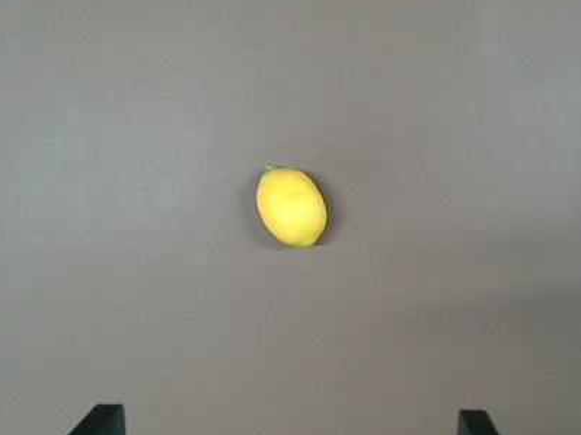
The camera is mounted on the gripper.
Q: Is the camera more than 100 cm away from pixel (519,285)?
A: no
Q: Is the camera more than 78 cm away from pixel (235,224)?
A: no
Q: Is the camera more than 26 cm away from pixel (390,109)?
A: yes
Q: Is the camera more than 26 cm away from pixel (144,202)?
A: yes
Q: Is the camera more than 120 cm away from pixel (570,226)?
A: no
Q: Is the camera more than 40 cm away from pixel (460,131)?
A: yes
